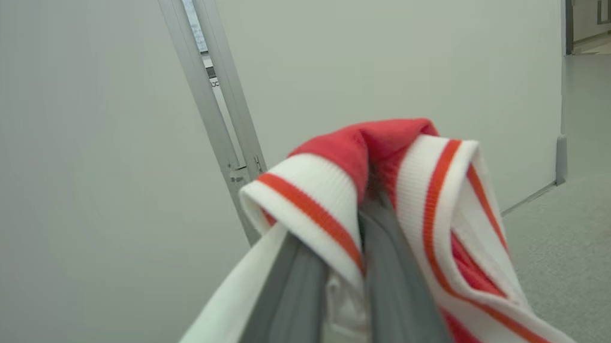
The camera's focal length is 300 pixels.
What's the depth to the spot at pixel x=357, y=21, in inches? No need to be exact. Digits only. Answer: 23
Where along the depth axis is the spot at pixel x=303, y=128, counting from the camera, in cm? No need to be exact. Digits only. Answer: 60
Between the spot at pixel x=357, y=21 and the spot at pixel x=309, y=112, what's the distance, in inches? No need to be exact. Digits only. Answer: 9
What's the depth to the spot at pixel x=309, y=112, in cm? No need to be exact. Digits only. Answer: 60
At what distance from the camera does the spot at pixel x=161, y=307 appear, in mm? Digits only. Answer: 608
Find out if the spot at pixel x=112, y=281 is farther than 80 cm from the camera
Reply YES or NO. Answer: NO
